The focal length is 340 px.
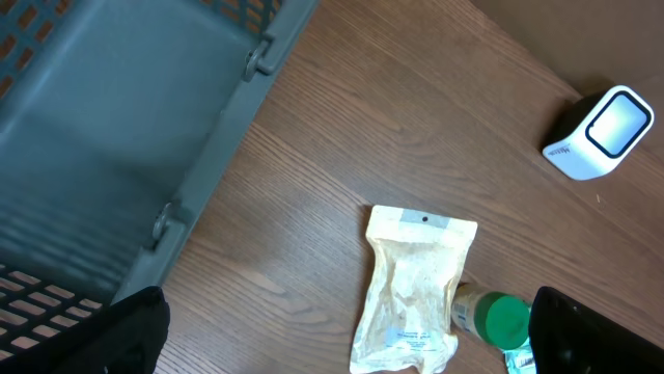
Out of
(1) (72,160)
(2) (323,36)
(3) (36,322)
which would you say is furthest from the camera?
(2) (323,36)

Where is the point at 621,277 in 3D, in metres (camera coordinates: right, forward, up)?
(0.487, 0.563, -0.151)

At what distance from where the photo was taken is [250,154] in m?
0.450

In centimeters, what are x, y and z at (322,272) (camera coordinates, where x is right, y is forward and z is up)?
(-1.5, 45.6, -11.4)

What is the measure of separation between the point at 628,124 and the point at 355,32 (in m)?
0.427

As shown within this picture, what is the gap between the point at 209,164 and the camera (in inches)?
6.41

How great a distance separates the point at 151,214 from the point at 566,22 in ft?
2.093

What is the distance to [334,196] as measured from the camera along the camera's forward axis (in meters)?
0.469

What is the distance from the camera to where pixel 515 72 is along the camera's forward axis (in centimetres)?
55.5

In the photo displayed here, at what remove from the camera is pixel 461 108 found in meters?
0.526

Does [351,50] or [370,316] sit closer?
[370,316]

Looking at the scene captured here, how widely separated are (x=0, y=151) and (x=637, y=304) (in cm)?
93.1

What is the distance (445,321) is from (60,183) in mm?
511

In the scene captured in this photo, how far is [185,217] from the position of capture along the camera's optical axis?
15.8cm

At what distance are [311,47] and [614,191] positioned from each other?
566mm

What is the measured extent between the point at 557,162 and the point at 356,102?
0.346 meters

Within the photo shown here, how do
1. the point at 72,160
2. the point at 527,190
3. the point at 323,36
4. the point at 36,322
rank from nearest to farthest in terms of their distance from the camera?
the point at 36,322, the point at 72,160, the point at 323,36, the point at 527,190

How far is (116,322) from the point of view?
0.235 ft

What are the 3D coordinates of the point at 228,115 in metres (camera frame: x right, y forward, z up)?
(-0.052, 0.168, 0.036)

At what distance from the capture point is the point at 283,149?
0.460m

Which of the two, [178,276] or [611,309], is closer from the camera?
[178,276]

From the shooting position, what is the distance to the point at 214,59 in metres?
0.426

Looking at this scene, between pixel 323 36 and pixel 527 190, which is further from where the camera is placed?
pixel 527 190
